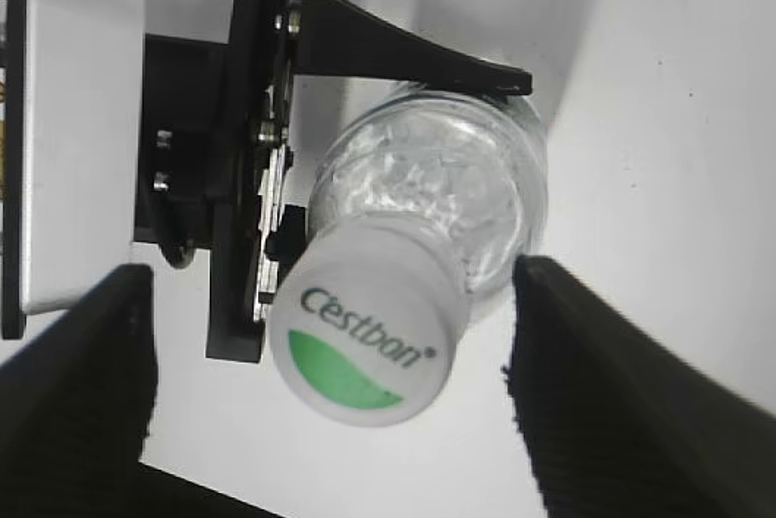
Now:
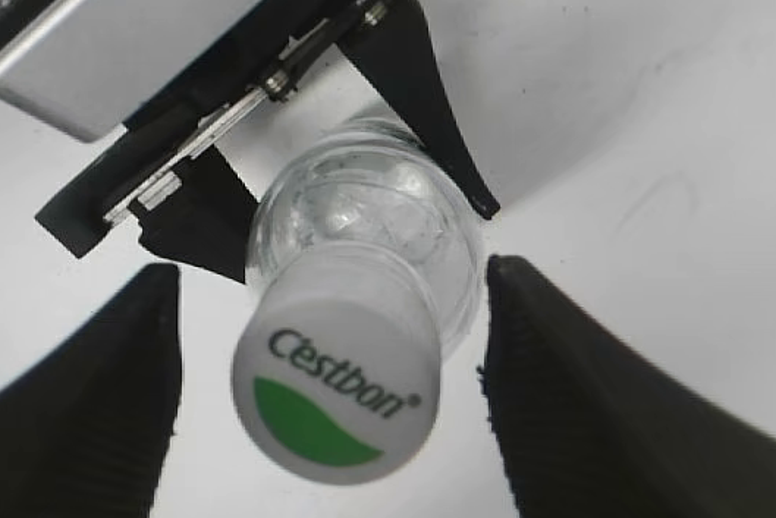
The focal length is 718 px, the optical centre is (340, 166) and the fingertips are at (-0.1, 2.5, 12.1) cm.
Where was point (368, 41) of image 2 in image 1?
[301, 49]
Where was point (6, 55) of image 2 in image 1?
[23, 274]
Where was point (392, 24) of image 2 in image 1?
[309, 19]
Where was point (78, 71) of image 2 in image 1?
[75, 248]
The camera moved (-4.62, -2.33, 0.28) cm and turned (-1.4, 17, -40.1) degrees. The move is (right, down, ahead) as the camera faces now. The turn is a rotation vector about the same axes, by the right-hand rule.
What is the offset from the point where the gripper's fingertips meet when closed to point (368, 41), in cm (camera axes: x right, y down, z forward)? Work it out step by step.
In image 1: (301, 49)
Lens distortion: small
Corrected for the turn = (301, 49) rotated by (1.4, -17, 40.1) degrees = (193, -45)
Parallax in x = 193 − 368 = -175 px
Pixels from centre = 193 − 340 = -147 px
Depth = (focal length × move right − pixels from centre × move ahead) / parallax = (718 × (-4.62) − (-147) × 0.28) / (-175) = (-3317.16 − (-41.16)) / (-175) = -3276 / (-175) = 18.7 cm
Right of the camera = (x − centre x) × depth / focal length = (368 − 340) × 18.7 / 718 = 0.7 cm
Down from the camera = (y − centre y) × depth / focal length = (41 − 166) × 18.7 / 718 = -3.3 cm
Offset = (right, down, depth) − fingertips = (0.7, -3.3, 18.7) − (-0.1, 2.5, 12.1) = (0.8, -5.8, 6.6) cm
Between the fingers? no
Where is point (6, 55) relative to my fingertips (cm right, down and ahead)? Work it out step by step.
In image 1: (23, 274)
Lens distortion: small
Corrected for the turn = (23, 274) rotated by (1.4, -17, 40.1) degrees = (-250, -82)
Parallax in x = -250 − 6 = -256 px
Pixels from centre = -250 − 340 = -590 px
Depth = (focal length × move right − pixels from centre × move ahead) / parallax = (718 × (-4.62) − (-590) × 0.28) / (-256) = (-3317.16 − (-165.2)) / (-256) = -3151.96 / (-256) = 12.3 cm
Right of the camera = (x − centre x) × depth / focal length = (6 − 340) × 12.3 / 718 = -5.7 cm
Down from the camera = (y − centre y) × depth / focal length = (55 − 166) × 12.3 / 718 = -1.9 cm
Offset = (right, down, depth) − fingertips = (-5.7, -1.9, 12.3) − (-0.1, 2.5, 12.1) = (-5.6, -4.4, 0.2) cm
Between the fingers? no
